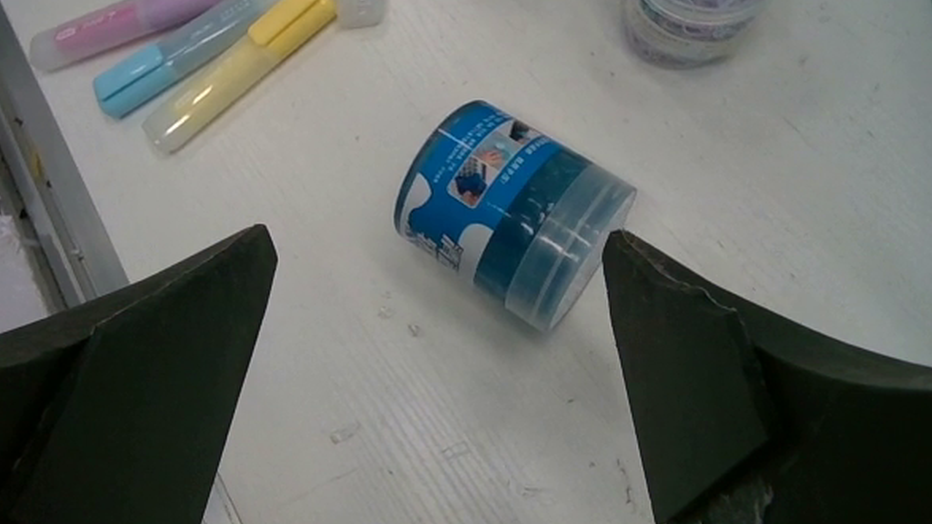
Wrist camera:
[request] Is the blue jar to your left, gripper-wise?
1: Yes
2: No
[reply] 2
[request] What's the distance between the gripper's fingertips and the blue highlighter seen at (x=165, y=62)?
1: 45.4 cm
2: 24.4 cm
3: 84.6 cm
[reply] 2
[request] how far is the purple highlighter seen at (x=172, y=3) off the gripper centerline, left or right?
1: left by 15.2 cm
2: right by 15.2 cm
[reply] 1
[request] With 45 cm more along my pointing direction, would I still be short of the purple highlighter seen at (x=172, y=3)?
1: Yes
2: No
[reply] 2
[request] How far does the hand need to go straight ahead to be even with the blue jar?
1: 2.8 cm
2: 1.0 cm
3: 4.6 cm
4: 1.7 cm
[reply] 3
